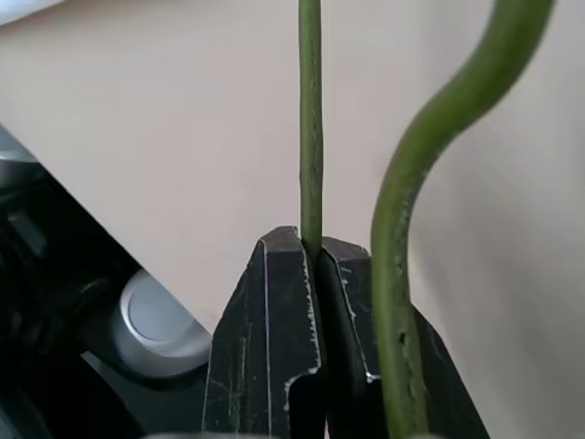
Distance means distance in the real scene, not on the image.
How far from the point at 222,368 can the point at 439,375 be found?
0.091 ft

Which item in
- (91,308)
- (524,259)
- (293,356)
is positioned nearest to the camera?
(293,356)

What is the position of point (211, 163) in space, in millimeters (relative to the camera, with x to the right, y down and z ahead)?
(-34, -24, 201)

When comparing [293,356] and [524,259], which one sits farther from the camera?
[524,259]

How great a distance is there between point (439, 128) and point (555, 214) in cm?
10.3

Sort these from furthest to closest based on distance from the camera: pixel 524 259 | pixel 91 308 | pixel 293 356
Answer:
1. pixel 91 308
2. pixel 524 259
3. pixel 293 356

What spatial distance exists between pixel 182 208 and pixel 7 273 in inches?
8.34

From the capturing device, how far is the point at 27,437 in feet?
1.16

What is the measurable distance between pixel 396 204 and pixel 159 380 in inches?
13.62

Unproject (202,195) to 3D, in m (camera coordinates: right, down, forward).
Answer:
(-0.039, -0.010, 0.206)

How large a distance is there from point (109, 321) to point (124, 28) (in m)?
0.24

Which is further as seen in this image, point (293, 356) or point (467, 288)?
point (467, 288)

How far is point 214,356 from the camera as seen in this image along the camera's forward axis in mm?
64

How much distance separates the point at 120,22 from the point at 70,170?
3.16 inches

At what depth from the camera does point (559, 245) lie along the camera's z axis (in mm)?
146

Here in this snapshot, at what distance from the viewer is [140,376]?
14.31 inches

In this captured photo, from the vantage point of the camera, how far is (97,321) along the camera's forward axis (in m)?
0.36

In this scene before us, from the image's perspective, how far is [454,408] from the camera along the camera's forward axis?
0.196ft

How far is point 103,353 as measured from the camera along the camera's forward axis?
0.37 m

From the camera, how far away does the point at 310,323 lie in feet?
0.20

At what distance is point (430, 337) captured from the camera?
6.4 cm

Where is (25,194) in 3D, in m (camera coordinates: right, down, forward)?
(-0.225, -0.021, 0.393)

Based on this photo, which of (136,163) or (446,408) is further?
(136,163)
